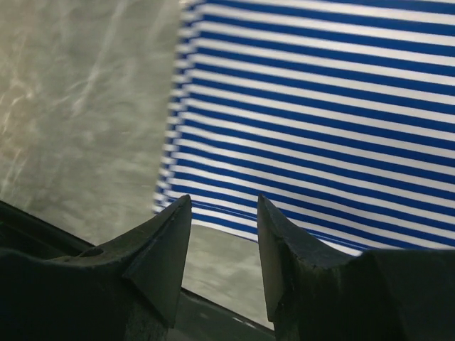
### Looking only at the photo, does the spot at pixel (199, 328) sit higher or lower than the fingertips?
Lower.

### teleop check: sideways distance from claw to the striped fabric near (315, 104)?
Right 5.6 cm.

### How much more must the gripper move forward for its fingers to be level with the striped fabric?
6.1 cm.

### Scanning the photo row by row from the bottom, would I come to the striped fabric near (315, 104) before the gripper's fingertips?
No.

